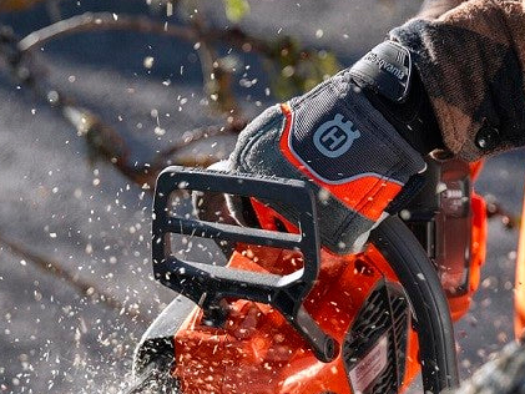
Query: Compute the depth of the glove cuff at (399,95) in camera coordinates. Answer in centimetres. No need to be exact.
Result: 108 centimetres.
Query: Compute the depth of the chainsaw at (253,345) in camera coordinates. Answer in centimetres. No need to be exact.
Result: 113 centimetres.
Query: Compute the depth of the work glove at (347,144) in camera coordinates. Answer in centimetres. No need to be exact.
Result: 108 centimetres.
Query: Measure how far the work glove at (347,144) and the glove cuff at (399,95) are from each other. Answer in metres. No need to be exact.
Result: 0.05 metres.
